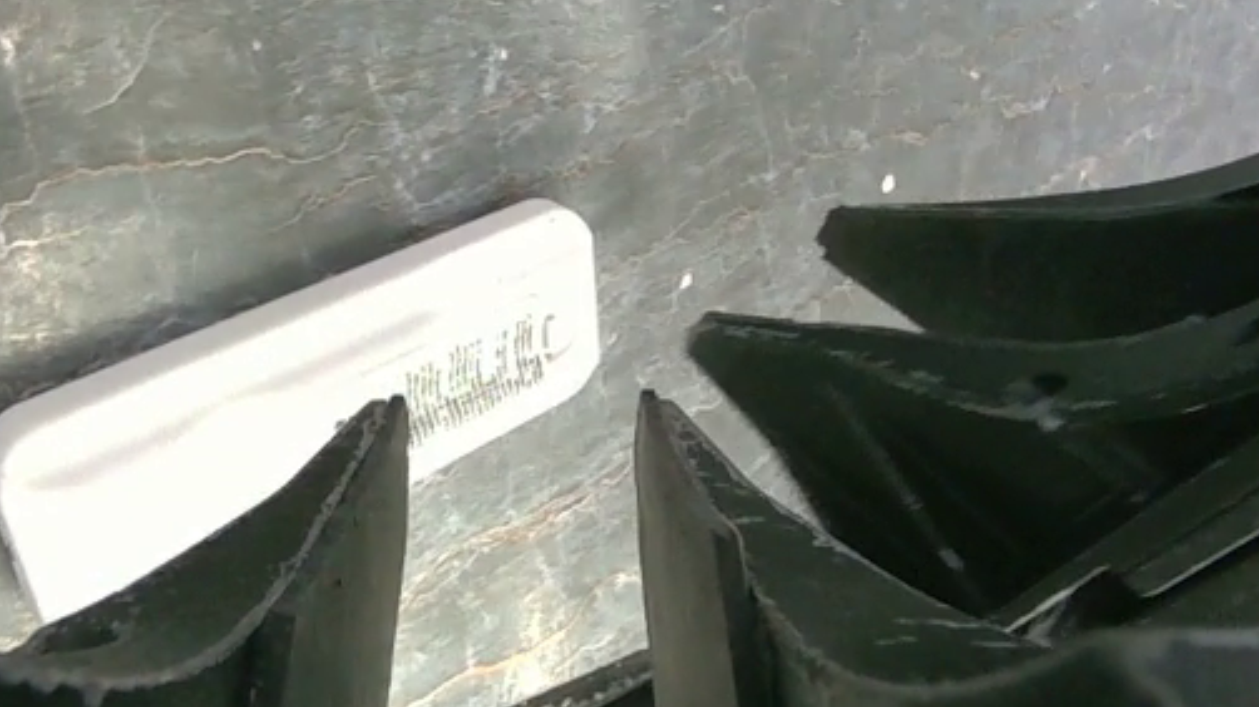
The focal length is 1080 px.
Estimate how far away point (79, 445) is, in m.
0.176
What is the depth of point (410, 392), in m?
0.215
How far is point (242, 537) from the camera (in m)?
0.097
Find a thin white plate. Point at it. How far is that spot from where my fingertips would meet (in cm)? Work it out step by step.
Where the fingertips would meet: pixel (519, 429), depth ≈ 14.9 cm
Thin white plate: pixel (131, 460), depth ≈ 18.2 cm
Ahead = object depth - fingertip depth = 18.2 - 14.9 = 3.3 cm
Right of the fingertips ≈ -6.6 cm
Down from the fingertips ≈ 1.0 cm
Distance = sqrt(ahead^2 + right^2 + down^2) = sqrt(3.3^2 + (-6.6)^2 + 1.0^2) = 7.4 cm
